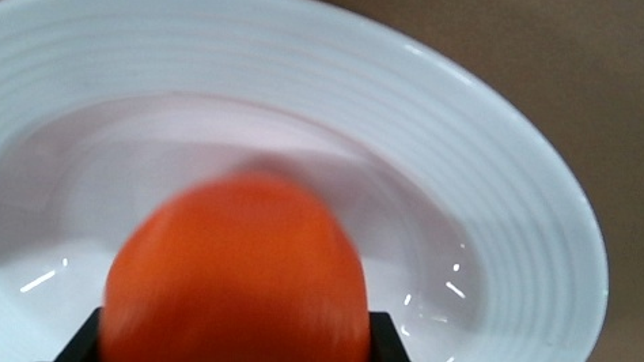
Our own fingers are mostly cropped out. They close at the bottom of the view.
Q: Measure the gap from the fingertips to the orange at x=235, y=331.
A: 5.0 centimeters, roughly.
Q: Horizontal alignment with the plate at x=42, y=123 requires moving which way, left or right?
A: Confirmed: left.
